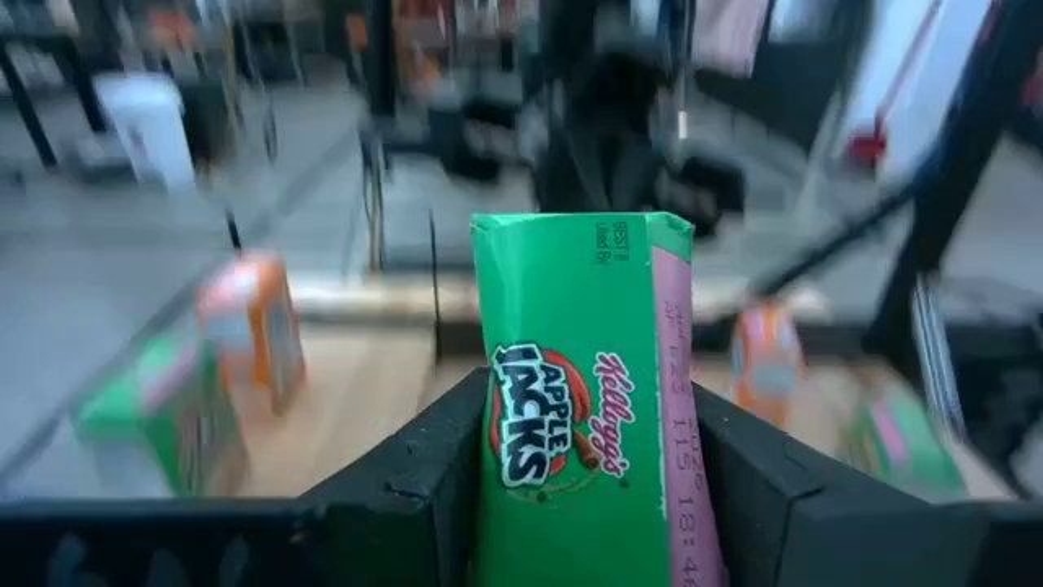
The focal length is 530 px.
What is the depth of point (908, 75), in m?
3.563
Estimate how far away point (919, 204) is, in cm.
53.0
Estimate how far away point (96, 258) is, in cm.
262.5
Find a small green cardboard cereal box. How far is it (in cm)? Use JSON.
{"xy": [595, 512], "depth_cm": 7.4}
